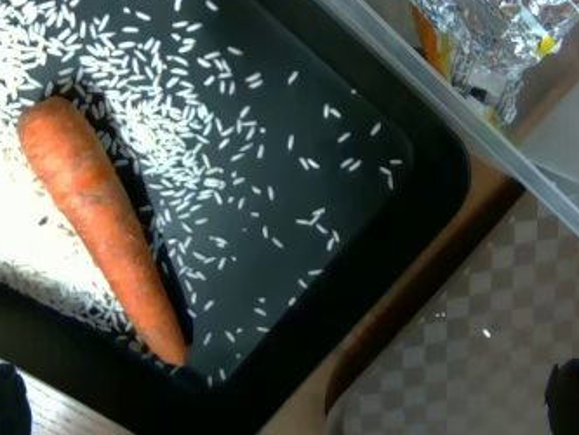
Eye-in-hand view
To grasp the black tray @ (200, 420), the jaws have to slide left.
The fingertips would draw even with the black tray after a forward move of 133 millimeters.
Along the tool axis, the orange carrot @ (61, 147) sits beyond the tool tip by 133 millimeters.
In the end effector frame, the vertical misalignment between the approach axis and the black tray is 155 millimeters down.
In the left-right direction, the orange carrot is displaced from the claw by 86 millimeters to the left.
